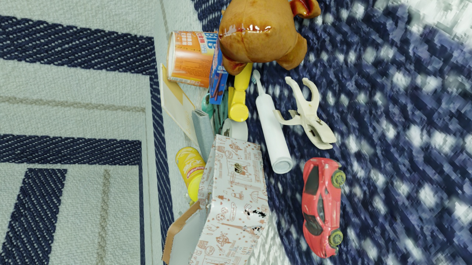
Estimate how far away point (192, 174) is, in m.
0.795
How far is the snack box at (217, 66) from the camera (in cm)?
66.5
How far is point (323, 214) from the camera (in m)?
0.345
